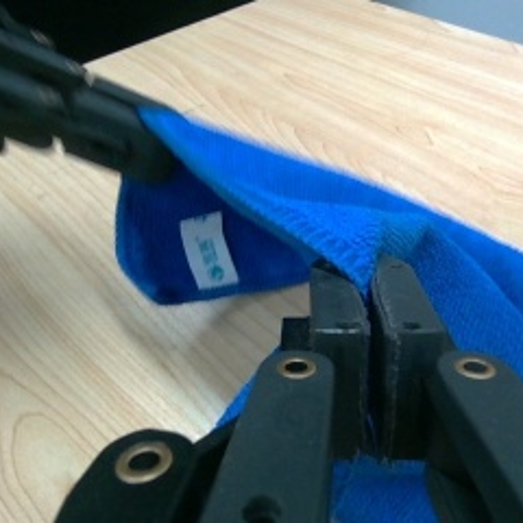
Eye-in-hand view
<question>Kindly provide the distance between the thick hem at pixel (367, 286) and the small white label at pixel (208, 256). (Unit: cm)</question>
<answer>12.8</answer>
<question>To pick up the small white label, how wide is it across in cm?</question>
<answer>2.0</answer>
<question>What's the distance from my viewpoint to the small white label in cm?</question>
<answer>21.2</answer>
